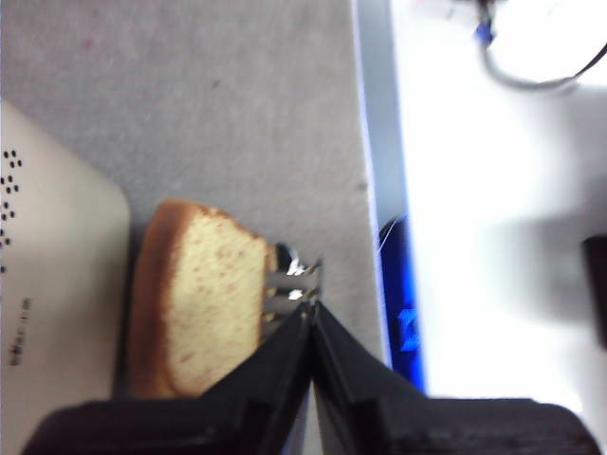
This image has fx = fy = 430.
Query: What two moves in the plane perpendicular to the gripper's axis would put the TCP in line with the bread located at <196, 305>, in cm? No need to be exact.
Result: left 6 centimeters, then down 5 centimeters
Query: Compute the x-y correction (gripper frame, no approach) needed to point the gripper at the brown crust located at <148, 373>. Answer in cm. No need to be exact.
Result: left 8 centimeters, then down 6 centimeters
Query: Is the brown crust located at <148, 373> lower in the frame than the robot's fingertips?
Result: yes
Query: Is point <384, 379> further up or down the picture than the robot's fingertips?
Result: down
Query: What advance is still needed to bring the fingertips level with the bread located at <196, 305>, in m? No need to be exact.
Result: 0.08 meters
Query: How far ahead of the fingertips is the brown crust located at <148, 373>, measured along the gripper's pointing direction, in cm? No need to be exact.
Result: 5 centimeters
